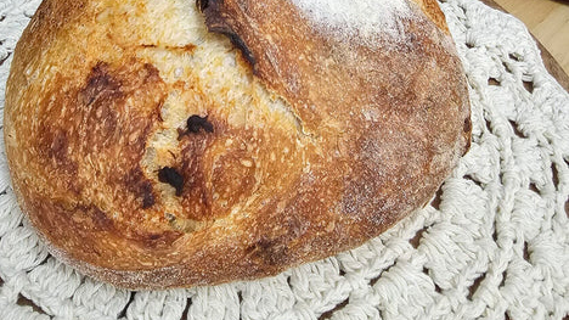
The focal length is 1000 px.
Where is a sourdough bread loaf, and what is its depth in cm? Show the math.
Location: (231, 93)
Edges: (9, 147), (450, 38)
Apparent size = √((450 - 9)² + (147 - 38)²) = 454 px
Real size ≈ 23.5 cm
Depth = focal length · real size / apparent size = 1000 · 23.5 / 454 = 51.8 cm
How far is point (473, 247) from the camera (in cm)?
53.8
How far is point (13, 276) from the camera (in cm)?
52.6
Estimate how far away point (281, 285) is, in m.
0.53
